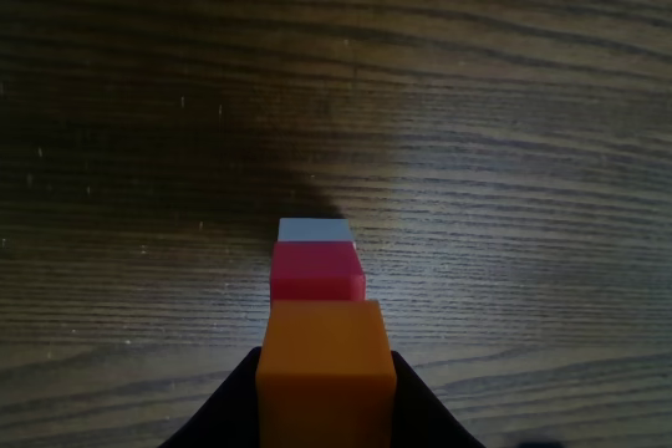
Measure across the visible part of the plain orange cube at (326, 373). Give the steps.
Physical span ≈ 2.6 cm
Endpoints: (256, 373), (395, 373)
Apparent span = 395 - 256 = 139 px
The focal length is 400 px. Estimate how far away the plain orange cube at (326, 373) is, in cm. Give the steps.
Distance from the camera = focal length × physical span / apparent span = 400 × 2.6 / 139 = 7.5 cm
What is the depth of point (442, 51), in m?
0.14
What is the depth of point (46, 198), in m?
0.15
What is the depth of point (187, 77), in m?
0.14
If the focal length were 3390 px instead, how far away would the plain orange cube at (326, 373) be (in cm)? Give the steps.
Distance from the camera = focal length × physical span / apparent span = 3390 × 2.6 / 139 = 63.4 cm
